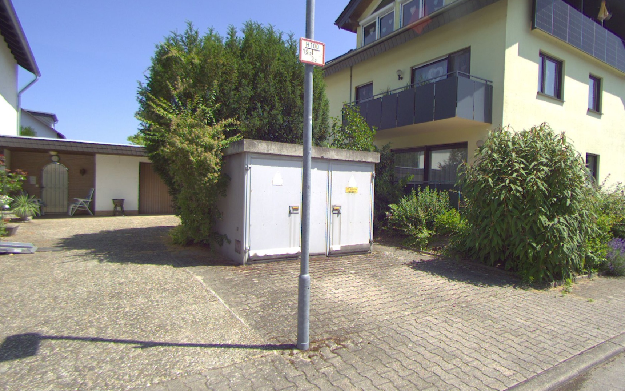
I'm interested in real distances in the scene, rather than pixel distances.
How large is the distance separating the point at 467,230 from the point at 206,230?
5.34 m

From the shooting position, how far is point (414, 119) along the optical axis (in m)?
10.5

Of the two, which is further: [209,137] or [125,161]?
[125,161]

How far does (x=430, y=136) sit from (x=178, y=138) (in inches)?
332

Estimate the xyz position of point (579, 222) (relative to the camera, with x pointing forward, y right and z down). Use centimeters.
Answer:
(612, 463, 44)

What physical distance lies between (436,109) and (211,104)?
5996mm

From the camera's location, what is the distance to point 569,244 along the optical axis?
5.74 metres

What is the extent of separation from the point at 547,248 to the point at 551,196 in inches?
33.4

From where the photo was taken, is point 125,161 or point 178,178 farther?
point 125,161

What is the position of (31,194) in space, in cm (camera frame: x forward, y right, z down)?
(1438, -1113, -3)

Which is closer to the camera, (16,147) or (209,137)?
(209,137)

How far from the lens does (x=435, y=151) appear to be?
12235 millimetres

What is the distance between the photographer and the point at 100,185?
14454 millimetres

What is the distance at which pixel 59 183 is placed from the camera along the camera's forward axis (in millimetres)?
15059

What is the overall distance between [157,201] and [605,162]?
18.6 meters

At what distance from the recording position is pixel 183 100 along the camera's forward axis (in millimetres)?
7572

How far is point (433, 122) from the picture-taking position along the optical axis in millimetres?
10864

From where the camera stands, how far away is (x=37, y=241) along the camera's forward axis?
316 inches

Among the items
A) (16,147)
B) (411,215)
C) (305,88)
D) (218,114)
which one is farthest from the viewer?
(16,147)

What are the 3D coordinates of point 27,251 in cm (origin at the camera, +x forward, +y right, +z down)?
(702, -551, 103)

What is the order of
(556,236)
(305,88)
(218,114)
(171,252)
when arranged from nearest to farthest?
(305,88), (556,236), (171,252), (218,114)

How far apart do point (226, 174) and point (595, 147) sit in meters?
14.1

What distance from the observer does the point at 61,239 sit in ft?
27.2
